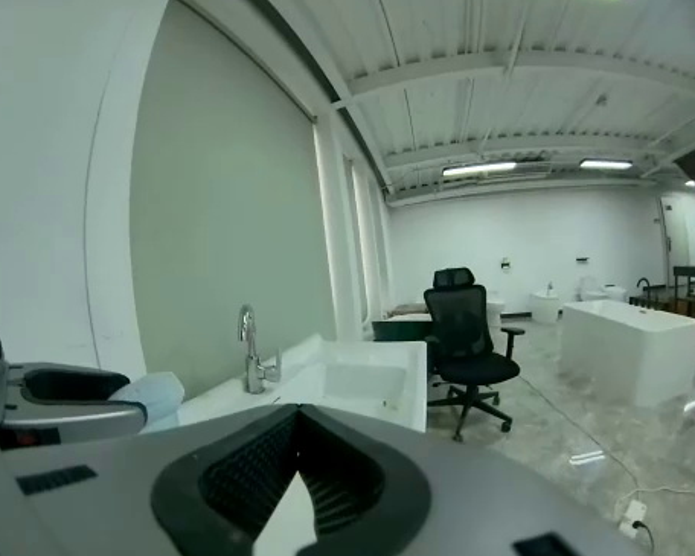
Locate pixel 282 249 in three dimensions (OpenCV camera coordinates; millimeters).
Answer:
(-350, -162, 1217)

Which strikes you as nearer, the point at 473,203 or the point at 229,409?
the point at 229,409

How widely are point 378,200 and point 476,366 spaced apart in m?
2.915

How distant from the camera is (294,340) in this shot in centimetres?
123.1

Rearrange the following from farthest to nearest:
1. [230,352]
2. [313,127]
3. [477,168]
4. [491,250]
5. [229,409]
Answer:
1. [491,250]
2. [477,168]
3. [313,127]
4. [230,352]
5. [229,409]

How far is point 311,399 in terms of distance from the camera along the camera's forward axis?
0.690 metres

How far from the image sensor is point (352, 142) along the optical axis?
2.510 m

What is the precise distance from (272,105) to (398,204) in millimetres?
3588

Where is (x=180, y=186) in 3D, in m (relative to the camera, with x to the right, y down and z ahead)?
(-0.554, -0.327, 0.632)

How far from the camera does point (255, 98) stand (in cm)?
107.4

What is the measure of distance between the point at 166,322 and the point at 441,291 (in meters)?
1.873

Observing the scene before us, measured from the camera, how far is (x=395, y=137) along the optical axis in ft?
9.557

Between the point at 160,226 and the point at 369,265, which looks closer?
the point at 160,226

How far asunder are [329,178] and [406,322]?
1.389 metres

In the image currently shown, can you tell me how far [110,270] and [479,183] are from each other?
16.425 ft

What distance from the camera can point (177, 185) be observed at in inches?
24.46

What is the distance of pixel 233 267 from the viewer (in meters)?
0.854

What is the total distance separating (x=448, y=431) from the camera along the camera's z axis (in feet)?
4.387

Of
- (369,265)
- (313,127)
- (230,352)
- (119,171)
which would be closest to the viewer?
(119,171)

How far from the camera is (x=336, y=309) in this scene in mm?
1823

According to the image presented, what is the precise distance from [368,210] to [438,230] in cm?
217.5

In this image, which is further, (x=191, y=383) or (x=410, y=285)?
(x=410, y=285)

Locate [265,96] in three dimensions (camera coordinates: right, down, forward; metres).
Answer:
(-0.460, -1.151, 1.183)
